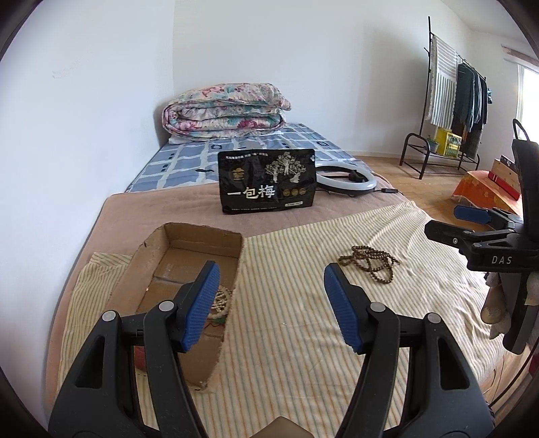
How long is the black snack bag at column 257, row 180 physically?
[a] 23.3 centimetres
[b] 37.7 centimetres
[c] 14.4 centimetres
[a] 23.3 centimetres
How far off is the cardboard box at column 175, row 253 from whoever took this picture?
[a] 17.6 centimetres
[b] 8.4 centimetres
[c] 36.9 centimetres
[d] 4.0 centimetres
[c] 36.9 centimetres
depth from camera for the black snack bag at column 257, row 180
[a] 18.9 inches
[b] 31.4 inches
[a] 18.9 inches
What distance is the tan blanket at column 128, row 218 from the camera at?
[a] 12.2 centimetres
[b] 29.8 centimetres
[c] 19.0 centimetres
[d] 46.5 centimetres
[d] 46.5 centimetres
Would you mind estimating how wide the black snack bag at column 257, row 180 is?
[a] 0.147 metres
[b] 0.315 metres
[a] 0.147 metres
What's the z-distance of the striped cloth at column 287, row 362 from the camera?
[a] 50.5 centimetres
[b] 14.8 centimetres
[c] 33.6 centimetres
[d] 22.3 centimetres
[d] 22.3 centimetres
